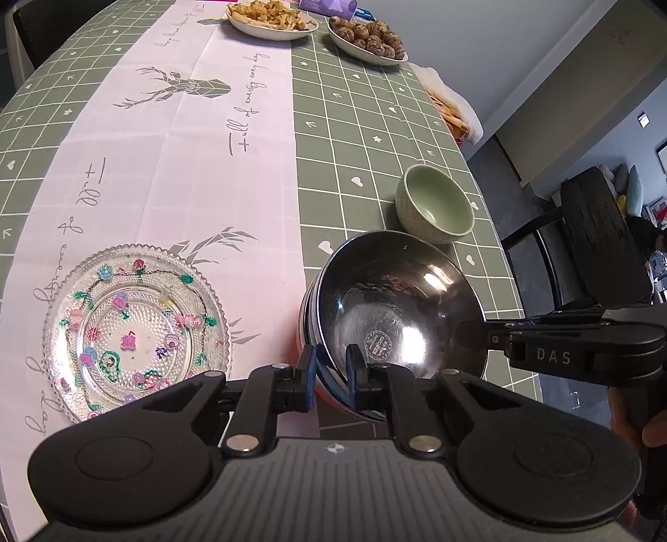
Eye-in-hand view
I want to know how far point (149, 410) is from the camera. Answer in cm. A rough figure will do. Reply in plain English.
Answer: The range from the camera to point (149, 410) is 7 centimetres.
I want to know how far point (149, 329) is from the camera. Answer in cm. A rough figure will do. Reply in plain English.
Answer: The range from the camera to point (149, 329) is 20 centimetres.
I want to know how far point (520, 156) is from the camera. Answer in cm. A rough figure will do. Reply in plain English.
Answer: The range from the camera to point (520, 156) is 219 centimetres.
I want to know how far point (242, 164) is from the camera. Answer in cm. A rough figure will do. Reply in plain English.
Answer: The range from the camera to point (242, 164) is 31 centimetres.
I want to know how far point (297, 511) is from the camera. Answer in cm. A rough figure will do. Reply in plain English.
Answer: The range from the camera to point (297, 511) is 4 centimetres.
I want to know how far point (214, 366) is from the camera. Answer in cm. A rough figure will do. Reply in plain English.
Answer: The range from the camera to point (214, 366) is 21 centimetres.
